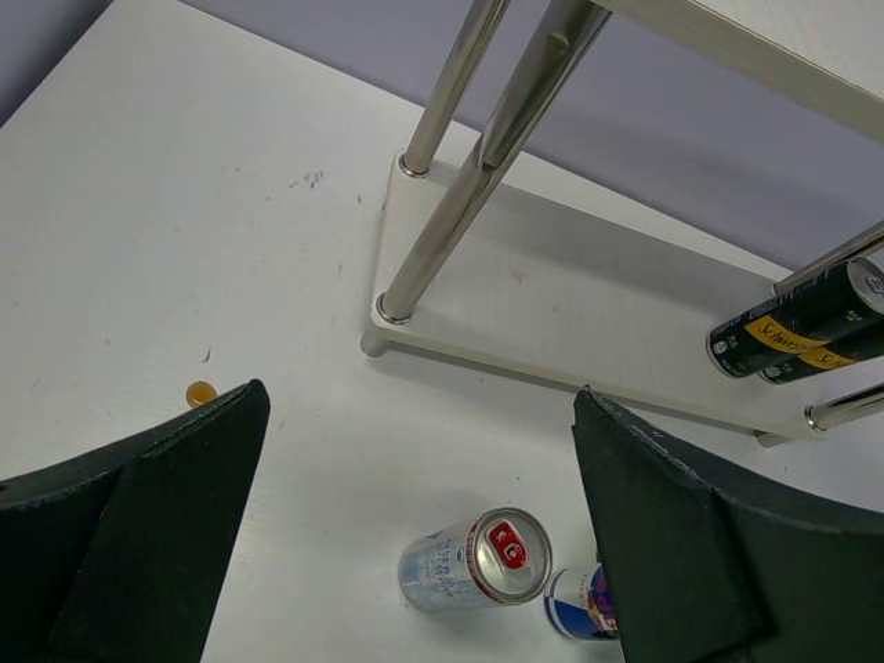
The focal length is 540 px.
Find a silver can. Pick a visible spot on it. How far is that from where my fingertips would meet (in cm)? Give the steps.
Where the fingertips would meet: at (418, 399), depth ≈ 14.9 cm
Silver can: at (489, 560), depth ≈ 29.9 cm
Forward = object depth - fingertip depth = 29.9 - 14.9 = 15.0 cm
Right of the fingertips ≈ 3.3 cm
Down from the fingertips ≈ 10.7 cm
Straight-line distance = √(forward² + right² + down²) = √(15.0² + 3.3² + 10.7²) = 18.7 cm
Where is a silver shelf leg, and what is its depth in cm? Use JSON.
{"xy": [569, 26], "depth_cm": 21.8}
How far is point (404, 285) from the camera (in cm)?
38.6
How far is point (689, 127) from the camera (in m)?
0.619
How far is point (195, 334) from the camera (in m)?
0.425
